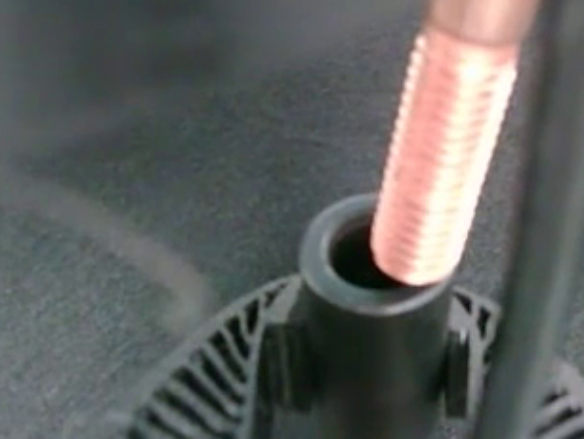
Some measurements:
Along the viewing direction, how far away is the short black sleeve at (363,388)?
a: 5.7 cm
b: 11.3 cm
b: 11.3 cm
I'm wondering how far pixel (229,399) is from the short black sleeve at (363,388).
2.0 cm
closer to camera: pixel (229,399) or pixel (62,210)?
a: pixel (229,399)
b: pixel (62,210)
a: pixel (229,399)
Tell me how far into the scene pixel (296,329) sits, measured from the camera.
a: 2.7 cm
b: 11.5 cm
c: 5.5 cm
b: 11.5 cm
Based on this photo, what's the distance between pixel (296,329) and pixel (310,102)?
a: 35.1 cm
b: 21.7 cm
c: 56.7 cm
d: 13.4 cm
d: 13.4 cm
Is pixel (346,268) nearer to the camera than pixel (229,102), or the other way round?
a: pixel (229,102)
b: pixel (346,268)
b: pixel (346,268)
